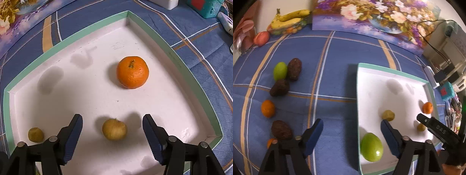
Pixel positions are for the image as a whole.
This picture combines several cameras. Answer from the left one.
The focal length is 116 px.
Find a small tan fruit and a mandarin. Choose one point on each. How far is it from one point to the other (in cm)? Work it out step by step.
Small tan fruit: at (114, 129), depth ≈ 11.5 cm
Mandarin: at (132, 72), depth ≈ 12.3 cm
Gap in the image plane ≈ 6.3 cm
Depth gap = 12.3 - 11.5 = 0.8 cm
Distance = sqrt(gap in the image plane^2 + depth gap^2) = sqrt(6.3^2 + 0.8^2) = 6.4 cm
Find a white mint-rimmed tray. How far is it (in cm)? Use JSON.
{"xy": [178, 62], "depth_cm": 12.5}
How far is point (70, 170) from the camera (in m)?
0.124
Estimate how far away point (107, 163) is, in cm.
12.1
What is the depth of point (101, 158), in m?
0.124
